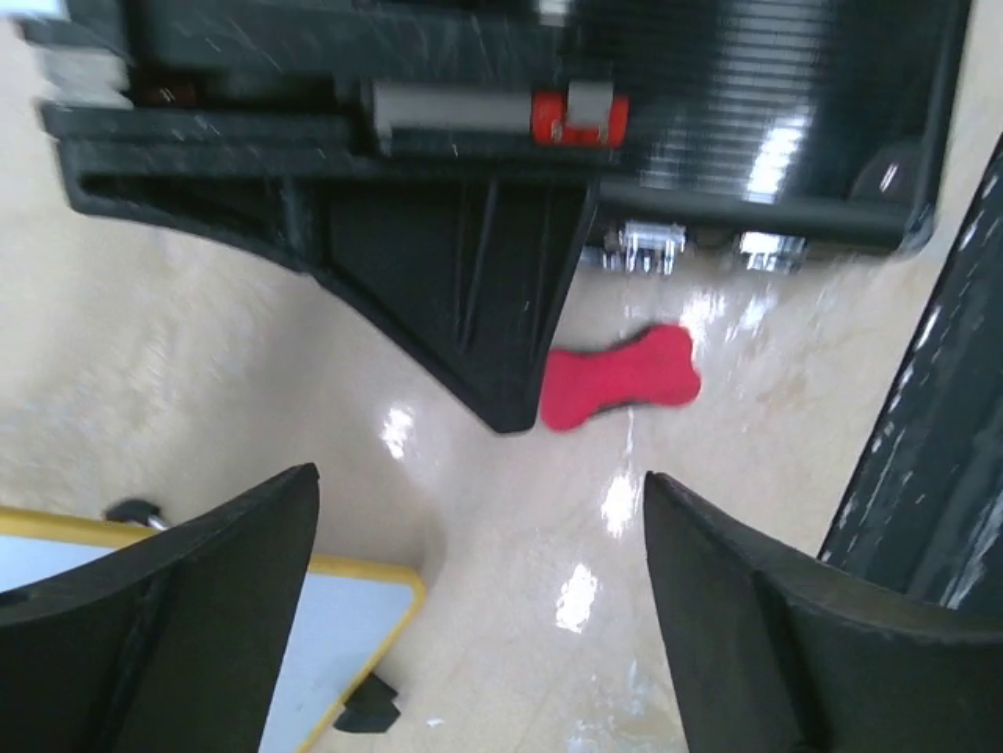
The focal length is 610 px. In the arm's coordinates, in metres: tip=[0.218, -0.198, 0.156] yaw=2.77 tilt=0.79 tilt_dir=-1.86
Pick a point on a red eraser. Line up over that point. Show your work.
Red eraser: pixel (649, 369)
Where the gripper would land: (515, 416)
Gap right in the image ≈ 0.060 m
Gap up in the image ≈ 0.022 m
Image right, in the arm's axes = (cos(yaw), sin(yaw)) = (cos(2.77), sin(2.77)) = (-0.932, 0.363)
Image up, in the arm's axes = (-sin(yaw), cos(yaw)) = (-0.363, -0.932)
Move = gap right × image right + gap up × image up = 0.060 × (-0.932, 0.363) + 0.022 × (-0.363, -0.932) = (-0.064, 0.001) m
Target = tip + move = (0.218, -0.198) + (-0.064, 0.001) = (0.154, -0.197) m
Distance to move = √((-0.064)² + 0.001²) = 0.064 m
Lined up to begin with (within 0.02 m)? 0.064 ≥ 0.02, so no
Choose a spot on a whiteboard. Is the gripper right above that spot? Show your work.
Whiteboard: pixel (350, 615)
Where the gripper would land: (515, 416)
Gap right in the image ≈ -0.068 m
Gap up in the image ≈ -0.082 m
Image right, in the arm's axes = (cos(yaw), sin(yaw)) = (cos(2.77), sin(2.77)) = (-0.932, 0.363)
Image up, in the arm's axes = (-sin(yaw), cos(yaw)) = (-0.363, -0.932)
Move = gap right × image right + gap up × image up = -0.068 × (-0.932, 0.363) + (-0.082) × (-0.363, -0.932) = (0.093, 0.052) m
Target = tip + move = (0.218, -0.198) + (0.093, 0.052) = (0.311, -0.146) m
Distance to move = √(0.093² + 0.052²) = 0.107 m
Lined up (within 0.02 m)? 0.107 ≥ 0.02, so no
